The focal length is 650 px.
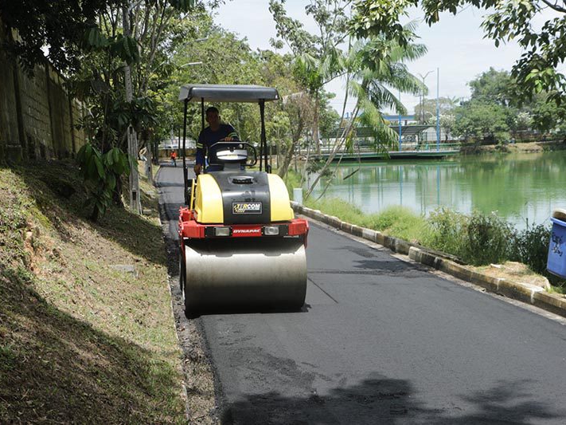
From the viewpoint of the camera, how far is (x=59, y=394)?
13.3 feet

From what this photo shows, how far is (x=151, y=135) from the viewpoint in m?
21.8

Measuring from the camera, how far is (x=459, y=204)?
27862 mm

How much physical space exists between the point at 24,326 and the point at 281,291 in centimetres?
364

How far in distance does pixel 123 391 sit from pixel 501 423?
9.29 feet

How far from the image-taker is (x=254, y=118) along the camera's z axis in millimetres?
35107

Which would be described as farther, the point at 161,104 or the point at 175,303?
the point at 161,104

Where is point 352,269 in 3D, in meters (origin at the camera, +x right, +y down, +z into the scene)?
(1.21, 0.98, 11.28)

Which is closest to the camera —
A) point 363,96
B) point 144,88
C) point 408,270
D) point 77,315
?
point 77,315

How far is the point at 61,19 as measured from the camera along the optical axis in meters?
12.7

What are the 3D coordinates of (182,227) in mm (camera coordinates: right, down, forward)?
(-1210, 182, 7830)

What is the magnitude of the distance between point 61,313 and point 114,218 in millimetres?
7481

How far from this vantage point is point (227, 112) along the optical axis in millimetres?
35588

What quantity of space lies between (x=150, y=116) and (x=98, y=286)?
5914 mm

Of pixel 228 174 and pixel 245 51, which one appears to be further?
pixel 245 51

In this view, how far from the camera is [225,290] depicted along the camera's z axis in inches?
305

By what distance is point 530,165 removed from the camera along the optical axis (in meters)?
55.3

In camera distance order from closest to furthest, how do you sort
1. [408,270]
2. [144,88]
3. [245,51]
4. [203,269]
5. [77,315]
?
1. [77,315]
2. [203,269]
3. [408,270]
4. [144,88]
5. [245,51]

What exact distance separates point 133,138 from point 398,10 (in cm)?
929

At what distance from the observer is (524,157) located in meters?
73.5

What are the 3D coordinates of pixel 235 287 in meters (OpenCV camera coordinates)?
(-0.57, 0.90, 7.76)

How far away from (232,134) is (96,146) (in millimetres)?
5428

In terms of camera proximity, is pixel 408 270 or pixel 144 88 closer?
pixel 408 270
